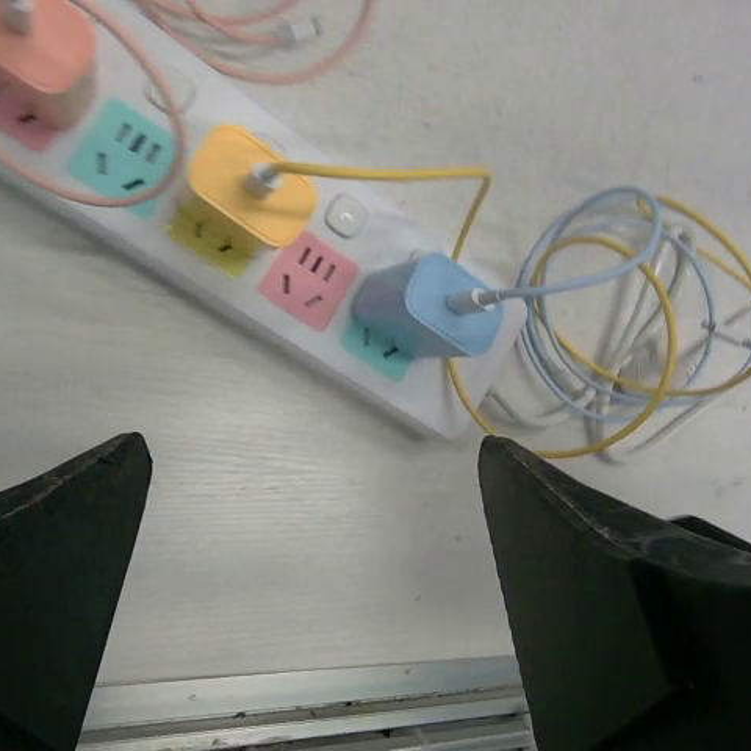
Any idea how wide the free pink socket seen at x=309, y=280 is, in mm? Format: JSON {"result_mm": 32}
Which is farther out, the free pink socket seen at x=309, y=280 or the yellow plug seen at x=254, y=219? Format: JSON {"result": "free pink socket"}
